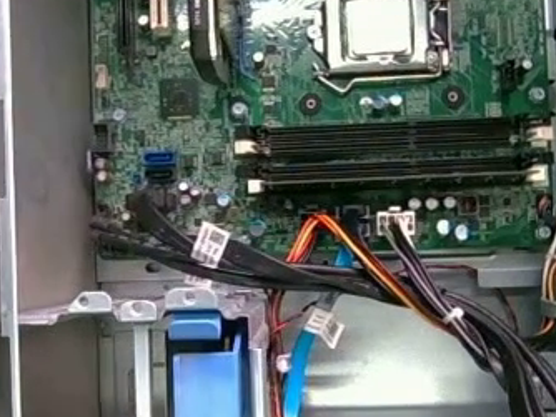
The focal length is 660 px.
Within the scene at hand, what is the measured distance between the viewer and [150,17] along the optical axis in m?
0.358

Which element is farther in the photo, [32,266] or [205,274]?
[205,274]

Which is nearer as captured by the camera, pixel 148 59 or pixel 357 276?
pixel 357 276

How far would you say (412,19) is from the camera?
35.6cm

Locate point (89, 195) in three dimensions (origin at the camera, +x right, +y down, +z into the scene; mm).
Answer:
(-101, -6, 350)

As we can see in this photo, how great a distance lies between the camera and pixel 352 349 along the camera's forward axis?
366 mm

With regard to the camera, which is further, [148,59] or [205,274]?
[148,59]

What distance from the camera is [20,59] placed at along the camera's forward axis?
0.271 m

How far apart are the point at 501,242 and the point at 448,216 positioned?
0.032m

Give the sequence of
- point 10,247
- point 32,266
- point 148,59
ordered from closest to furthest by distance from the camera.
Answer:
point 10,247 → point 32,266 → point 148,59

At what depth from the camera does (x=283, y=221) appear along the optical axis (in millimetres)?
353

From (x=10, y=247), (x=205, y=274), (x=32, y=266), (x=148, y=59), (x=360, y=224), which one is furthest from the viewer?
(x=148, y=59)

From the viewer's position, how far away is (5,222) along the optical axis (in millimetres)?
208

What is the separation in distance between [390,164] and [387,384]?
0.121 metres

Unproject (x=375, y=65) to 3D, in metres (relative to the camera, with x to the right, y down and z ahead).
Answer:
(0.051, -0.074, 0.354)

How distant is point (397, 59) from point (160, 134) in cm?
13.2

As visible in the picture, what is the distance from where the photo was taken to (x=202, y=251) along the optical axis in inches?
11.29

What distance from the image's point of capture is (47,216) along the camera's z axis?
0.959 ft

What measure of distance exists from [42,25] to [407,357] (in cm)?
25.1

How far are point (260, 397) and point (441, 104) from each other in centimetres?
20.0

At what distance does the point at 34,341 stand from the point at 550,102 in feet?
0.939

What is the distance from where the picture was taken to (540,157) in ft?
1.098

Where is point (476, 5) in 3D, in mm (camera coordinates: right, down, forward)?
(104, -106, 359)
